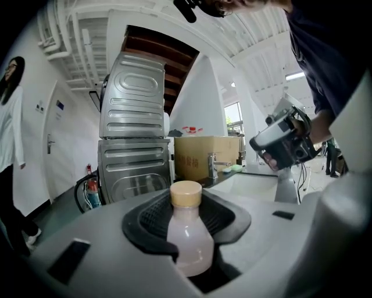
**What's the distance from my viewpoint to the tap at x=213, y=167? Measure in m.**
Somewhere near 0.549 m.

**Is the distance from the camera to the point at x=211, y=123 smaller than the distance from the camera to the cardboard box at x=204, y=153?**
No

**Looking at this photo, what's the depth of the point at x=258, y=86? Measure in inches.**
The camera is 84.2 in from the point at x=258, y=86.

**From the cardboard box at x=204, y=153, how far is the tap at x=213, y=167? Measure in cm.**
approx 15.4 cm

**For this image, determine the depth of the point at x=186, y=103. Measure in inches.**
69.9 in, roughly.

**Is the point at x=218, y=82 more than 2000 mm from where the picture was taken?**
No

